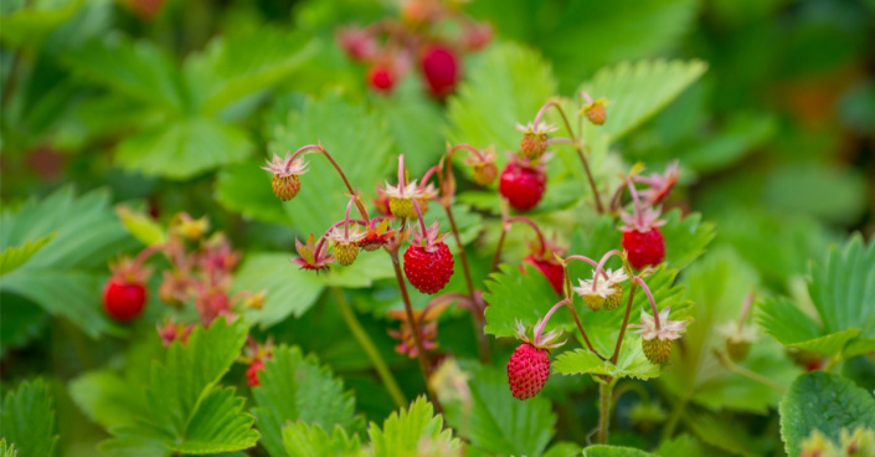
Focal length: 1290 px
Between the small red berry at pixel 528,370 and the thin plant stem at pixel 369,348, the lens is nearest to the small red berry.
The Euclidean distance from the small red berry at pixel 528,370 to the broad green leaf at pixel 345,148 measures 104 millimeters.
From the viewpoint of this photo, the red ripe strawberry at pixel 428,261 is 313 millimeters away.
In the real scene, the thin plant stem at pixel 369,348 and the point at 487,164 are separated by 69 millimeters, point to point.
The image puts the broad green leaf at pixel 345,148 at a depth of 379 millimeters.
Measured from the camera, the closer of the point at 89,306 and the point at 487,164 is the point at 487,164.
The point at 412,229 has a depth from the camera of 315 millimeters.
